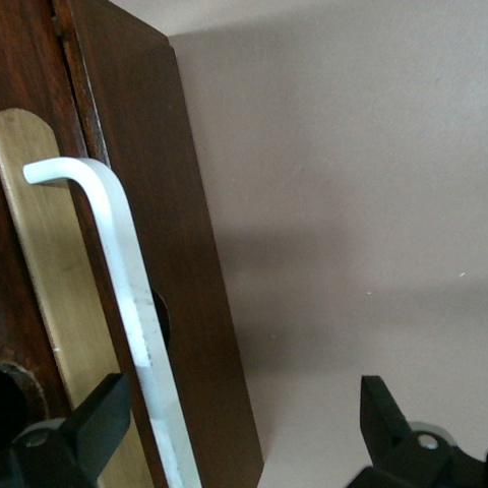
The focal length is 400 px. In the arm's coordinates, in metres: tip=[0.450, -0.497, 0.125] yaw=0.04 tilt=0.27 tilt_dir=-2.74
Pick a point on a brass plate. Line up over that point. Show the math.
Brass plate: pixel (48, 295)
Where the gripper would land: (301, 300)
Offset right in the picture ~ -0.061 m
Offset up in the picture ~ 0.050 m
Picture right, in the arm's axes = (cos(yaw), sin(yaw)) = (cos(0.04), sin(0.04)) = (0.999, 0.040)
Picture up, in the arm's axes = (-sin(yaw), cos(yaw)) = (-0.040, 0.999)
Move = offset right * picture right + offset up * picture up = -0.061 * (0.999, 0.040) + 0.050 * (-0.040, 0.999) = (-0.063, 0.048) m
New position = tip + move = (0.450, -0.497) + (-0.063, 0.048) = (0.387, -0.449) m
Length of the move = sqrt((-0.063)**2 + 0.048**2) = 0.079 m
Lined up to begin with (within 0.02 m)? 0.079 >= 0.02, so no
